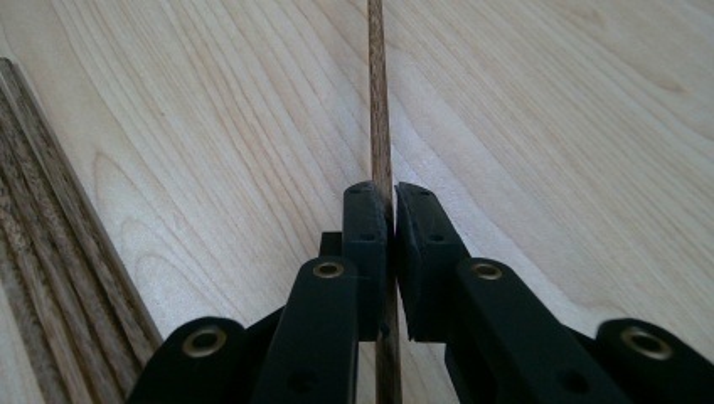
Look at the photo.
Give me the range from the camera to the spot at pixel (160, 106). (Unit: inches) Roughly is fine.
6 in
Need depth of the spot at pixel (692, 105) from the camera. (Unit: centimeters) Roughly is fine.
16 cm
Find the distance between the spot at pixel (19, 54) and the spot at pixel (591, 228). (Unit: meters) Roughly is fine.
0.24 m
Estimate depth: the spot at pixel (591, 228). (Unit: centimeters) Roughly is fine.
14 cm
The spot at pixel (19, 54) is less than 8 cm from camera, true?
nope
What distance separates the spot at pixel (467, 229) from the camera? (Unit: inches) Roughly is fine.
5 in
